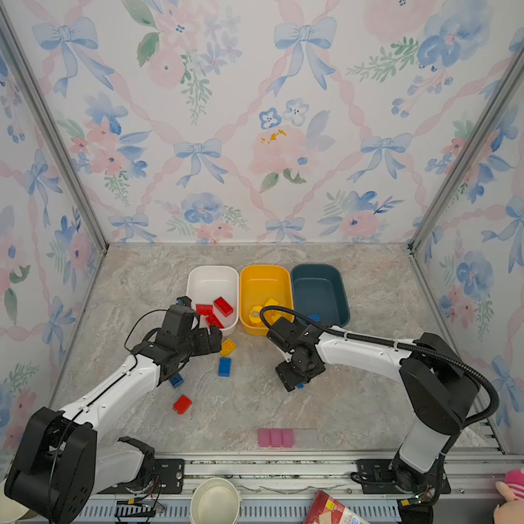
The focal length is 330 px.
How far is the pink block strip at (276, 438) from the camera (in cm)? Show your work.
Opposite edges: (257, 438), (294, 438)
Real size ~ 9.1 cm
Size in pixels = 294 - 257 = 37 px
Distance from the camera = focal length * real size / size in pixels = 330 * 9.1 / 37 = 81.2 cm
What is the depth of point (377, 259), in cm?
119.7
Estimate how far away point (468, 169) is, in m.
0.981
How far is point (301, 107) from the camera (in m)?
0.890
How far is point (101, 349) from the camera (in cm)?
96.1
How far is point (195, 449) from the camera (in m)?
0.797
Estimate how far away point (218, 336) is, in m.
0.800
